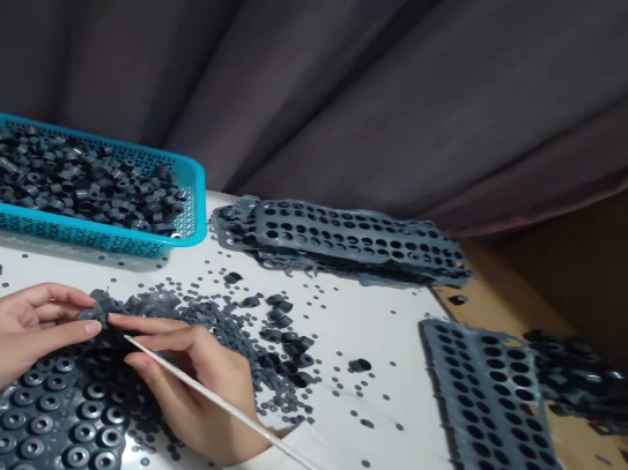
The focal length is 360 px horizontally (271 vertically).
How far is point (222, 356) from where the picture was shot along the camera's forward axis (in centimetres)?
20.2

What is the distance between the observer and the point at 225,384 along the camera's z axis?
0.647 feet

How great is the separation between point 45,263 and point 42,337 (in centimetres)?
13.9

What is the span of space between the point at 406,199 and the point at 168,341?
0.510 meters

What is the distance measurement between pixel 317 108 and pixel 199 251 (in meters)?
0.245

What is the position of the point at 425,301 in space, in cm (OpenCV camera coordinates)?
(12.3, 11.1, 55.8)

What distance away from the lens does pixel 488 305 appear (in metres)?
0.608

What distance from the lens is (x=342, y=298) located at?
0.473m

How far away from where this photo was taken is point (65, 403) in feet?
0.630

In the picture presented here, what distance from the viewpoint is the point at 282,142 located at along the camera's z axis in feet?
1.605

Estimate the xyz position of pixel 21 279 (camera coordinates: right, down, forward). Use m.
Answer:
(-0.235, 0.049, 0.244)

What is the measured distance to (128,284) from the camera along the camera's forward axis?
310 mm

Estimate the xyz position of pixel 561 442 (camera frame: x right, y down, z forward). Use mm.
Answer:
(204, 256, 456)

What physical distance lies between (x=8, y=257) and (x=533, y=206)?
2.173ft

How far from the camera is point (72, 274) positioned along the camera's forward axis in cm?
28.0

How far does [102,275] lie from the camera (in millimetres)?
299

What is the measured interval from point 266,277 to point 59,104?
358 millimetres
